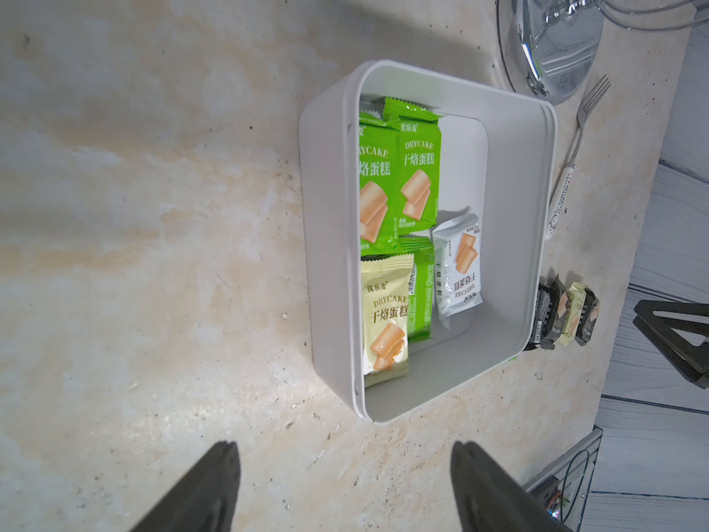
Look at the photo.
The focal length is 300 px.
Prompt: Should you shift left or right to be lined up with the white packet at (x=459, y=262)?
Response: right

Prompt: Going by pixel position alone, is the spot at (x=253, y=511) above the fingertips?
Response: no

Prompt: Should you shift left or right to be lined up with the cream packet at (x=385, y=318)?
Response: right

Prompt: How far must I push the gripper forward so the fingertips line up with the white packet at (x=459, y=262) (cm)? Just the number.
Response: 16.1

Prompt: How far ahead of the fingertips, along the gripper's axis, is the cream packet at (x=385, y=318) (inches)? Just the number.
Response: 4.0

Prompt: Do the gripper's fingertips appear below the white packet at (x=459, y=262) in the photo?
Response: yes

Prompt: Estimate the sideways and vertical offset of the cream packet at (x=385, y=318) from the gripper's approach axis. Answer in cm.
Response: right: 3.4, then down: 2.3

